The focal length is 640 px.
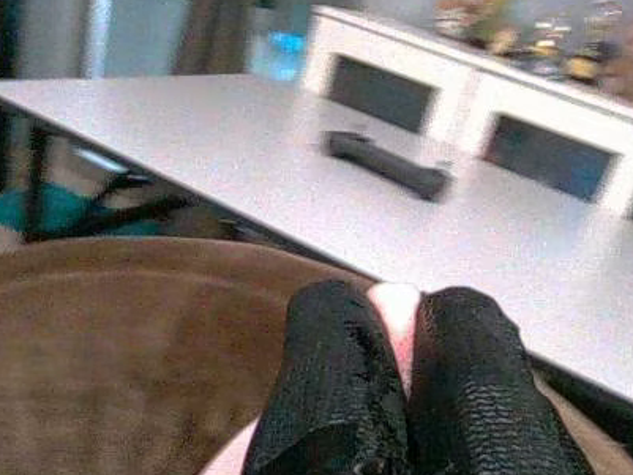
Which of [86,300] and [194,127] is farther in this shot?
[194,127]

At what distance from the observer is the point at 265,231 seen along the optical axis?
0.682 metres

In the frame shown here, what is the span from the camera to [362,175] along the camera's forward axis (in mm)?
917

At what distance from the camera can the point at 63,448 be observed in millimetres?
558

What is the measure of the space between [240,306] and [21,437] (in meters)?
0.215

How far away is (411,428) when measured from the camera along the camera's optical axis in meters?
0.072

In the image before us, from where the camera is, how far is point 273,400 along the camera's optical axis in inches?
2.71

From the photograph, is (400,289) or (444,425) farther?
(400,289)

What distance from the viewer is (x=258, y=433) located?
0.217ft

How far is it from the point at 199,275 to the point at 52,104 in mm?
421

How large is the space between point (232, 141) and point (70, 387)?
0.454 meters

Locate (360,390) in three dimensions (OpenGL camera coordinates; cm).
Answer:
(0.5, -1.6, -6.6)

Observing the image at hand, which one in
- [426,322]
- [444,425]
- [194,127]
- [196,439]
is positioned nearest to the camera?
[444,425]

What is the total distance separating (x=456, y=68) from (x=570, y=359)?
73.0 centimetres

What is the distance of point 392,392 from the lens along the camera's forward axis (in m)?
0.068

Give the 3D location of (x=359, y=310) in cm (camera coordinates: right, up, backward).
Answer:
(0.5, -0.9, -8.0)

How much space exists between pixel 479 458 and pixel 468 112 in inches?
47.22

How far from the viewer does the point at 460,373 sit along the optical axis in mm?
70

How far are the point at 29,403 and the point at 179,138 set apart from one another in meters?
0.427

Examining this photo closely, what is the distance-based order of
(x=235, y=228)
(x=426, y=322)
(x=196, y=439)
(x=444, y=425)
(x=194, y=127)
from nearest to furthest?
(x=444, y=425)
(x=426, y=322)
(x=196, y=439)
(x=235, y=228)
(x=194, y=127)

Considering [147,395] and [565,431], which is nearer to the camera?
[565,431]

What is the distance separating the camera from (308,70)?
1333 millimetres

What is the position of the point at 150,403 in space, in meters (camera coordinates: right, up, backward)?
(-0.143, -0.144, -0.557)
